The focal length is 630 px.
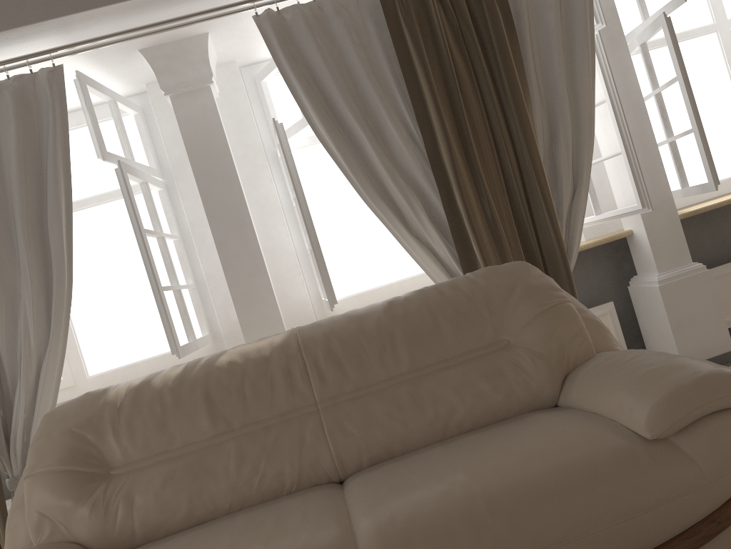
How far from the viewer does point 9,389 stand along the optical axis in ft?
8.59

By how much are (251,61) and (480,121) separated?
1.44 meters

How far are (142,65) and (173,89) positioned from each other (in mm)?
270

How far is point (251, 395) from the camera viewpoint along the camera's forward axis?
6.37ft

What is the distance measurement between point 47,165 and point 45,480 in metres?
1.36

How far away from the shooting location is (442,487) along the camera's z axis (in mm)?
1493

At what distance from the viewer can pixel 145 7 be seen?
2.58 metres

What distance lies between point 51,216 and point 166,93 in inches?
32.3

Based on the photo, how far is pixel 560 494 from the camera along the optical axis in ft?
4.62

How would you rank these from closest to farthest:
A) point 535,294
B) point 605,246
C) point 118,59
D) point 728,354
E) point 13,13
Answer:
point 535,294 < point 13,13 < point 118,59 < point 728,354 < point 605,246

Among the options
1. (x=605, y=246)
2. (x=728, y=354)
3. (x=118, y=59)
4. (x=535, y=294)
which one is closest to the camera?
(x=535, y=294)

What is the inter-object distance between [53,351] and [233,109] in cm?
156

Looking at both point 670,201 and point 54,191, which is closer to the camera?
point 54,191

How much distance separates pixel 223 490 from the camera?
1.81m

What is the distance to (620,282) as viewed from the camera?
3.65 m

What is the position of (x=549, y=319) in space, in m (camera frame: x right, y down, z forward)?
(0.58, 0.14, 1.99)

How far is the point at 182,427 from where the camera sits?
6.27 feet

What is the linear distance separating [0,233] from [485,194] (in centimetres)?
202

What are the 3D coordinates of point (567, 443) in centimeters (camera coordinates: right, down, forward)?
(49, 41, 154)

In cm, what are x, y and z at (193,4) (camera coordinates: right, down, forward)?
(-73, -114, 268)

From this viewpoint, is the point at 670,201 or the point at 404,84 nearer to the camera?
the point at 404,84

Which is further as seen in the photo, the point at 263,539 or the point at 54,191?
the point at 54,191

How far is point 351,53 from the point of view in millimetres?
2760
